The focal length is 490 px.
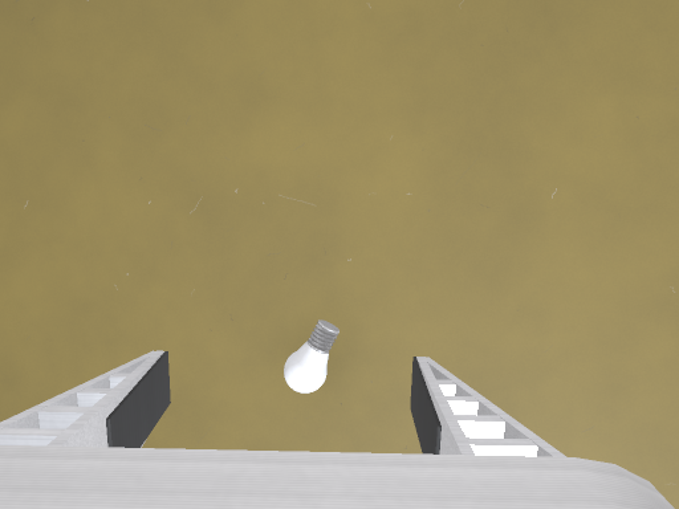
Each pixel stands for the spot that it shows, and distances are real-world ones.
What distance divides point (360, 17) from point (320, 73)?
0.032 meters

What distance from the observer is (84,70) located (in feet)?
0.846

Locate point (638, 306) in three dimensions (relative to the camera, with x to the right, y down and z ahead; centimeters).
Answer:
(13.6, 2.4, 22.4)

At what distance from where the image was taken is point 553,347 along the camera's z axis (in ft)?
0.755

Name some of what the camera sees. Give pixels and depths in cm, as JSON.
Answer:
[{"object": "bulb", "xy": [310, 359], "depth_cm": 22.9}]

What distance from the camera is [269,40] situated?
0.797 ft

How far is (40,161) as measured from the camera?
26.4cm

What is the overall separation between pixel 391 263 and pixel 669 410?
14.2 cm

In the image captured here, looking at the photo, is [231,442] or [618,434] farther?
[231,442]

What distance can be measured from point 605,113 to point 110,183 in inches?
9.62

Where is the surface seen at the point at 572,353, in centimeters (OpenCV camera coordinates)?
(10.8, 4.6, 22.9)

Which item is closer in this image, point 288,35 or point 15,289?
point 288,35

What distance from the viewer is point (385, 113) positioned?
0.236 m

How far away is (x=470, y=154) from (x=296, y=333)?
0.121 metres

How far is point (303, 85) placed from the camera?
0.792 feet

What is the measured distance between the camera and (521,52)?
0.742ft

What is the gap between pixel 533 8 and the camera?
0.737 feet
